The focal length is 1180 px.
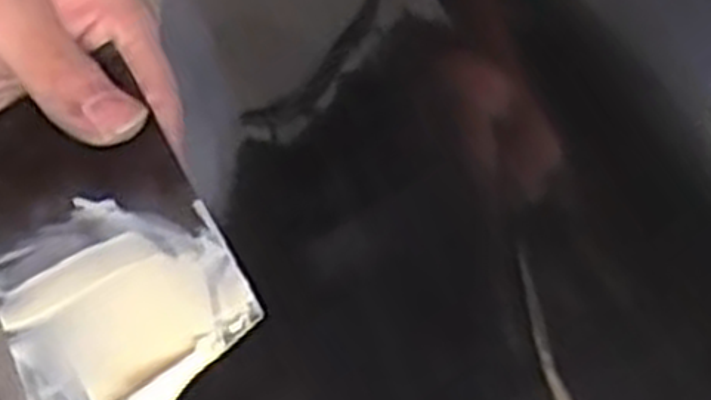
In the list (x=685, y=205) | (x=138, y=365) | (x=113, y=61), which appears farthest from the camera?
(x=113, y=61)

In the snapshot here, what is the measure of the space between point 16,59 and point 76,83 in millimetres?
20

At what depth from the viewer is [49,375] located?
0.323 metres

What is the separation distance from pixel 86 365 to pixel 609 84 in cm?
15.5

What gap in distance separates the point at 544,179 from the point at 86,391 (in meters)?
0.137

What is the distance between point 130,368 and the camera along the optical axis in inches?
12.17

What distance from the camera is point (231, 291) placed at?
0.299m

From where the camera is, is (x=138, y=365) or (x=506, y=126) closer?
(x=138, y=365)

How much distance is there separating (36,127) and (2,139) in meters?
0.015

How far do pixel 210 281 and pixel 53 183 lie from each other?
0.235 feet

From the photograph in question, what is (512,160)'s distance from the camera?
34.5 centimetres

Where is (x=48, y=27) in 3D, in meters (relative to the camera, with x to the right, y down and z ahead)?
(-0.089, -0.050, 0.333)

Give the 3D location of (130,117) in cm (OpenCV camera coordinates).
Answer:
(-6.3, -2.3, 32.6)

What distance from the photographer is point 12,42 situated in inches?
13.04

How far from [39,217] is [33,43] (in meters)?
0.052

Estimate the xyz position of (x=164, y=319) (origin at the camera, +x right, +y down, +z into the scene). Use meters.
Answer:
(-0.050, 0.031, 0.308)

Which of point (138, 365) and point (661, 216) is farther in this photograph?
point (138, 365)

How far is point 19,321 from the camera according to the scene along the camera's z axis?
0.334m

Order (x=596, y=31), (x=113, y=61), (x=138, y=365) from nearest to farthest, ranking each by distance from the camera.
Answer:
(x=596, y=31)
(x=138, y=365)
(x=113, y=61)

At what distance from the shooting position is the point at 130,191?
328 mm

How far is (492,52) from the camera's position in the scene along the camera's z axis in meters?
0.343

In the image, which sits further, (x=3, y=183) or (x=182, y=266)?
(x=3, y=183)

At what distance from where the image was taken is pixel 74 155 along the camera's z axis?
342 mm
